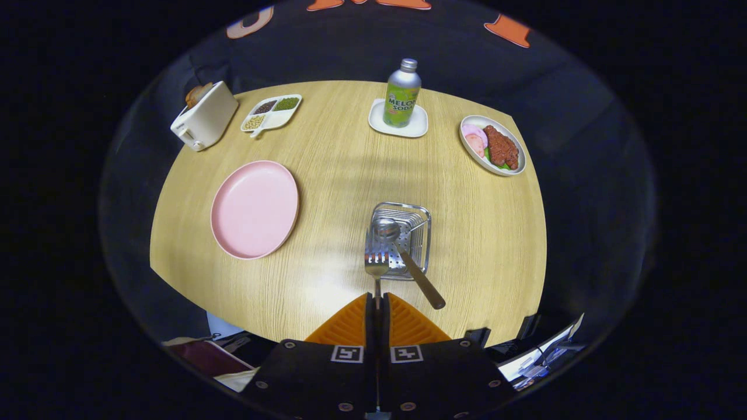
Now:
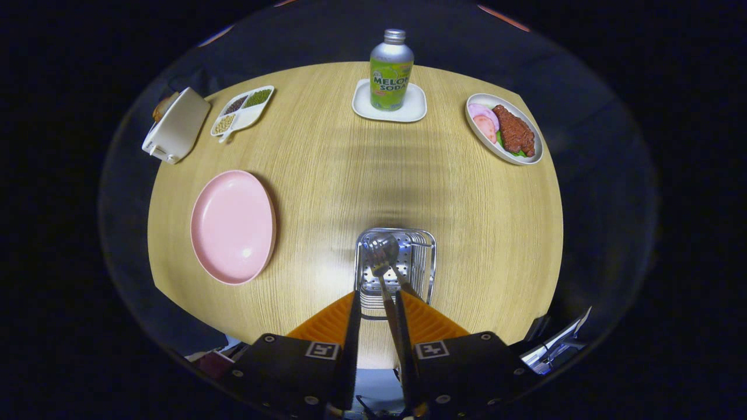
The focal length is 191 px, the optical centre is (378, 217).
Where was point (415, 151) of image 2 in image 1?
[417, 161]
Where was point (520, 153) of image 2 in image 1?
[505, 166]
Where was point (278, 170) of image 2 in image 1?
[304, 166]
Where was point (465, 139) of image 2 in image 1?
[459, 154]
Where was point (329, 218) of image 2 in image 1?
[343, 209]
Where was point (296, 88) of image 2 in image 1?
[321, 100]
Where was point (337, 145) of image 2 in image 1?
[354, 151]
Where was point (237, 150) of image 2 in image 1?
[265, 146]
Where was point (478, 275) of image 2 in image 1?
[467, 265]
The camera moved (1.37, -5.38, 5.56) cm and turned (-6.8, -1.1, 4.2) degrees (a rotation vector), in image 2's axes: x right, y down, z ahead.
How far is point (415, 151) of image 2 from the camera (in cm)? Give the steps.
Same point in image 1: (417, 161)
Lens distortion: too large to triangulate
Depth ≈ 28.1 cm
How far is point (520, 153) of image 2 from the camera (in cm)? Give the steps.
Same point in image 1: (505, 166)
Lens distortion: too large to triangulate
Depth ≈ 26.7 cm
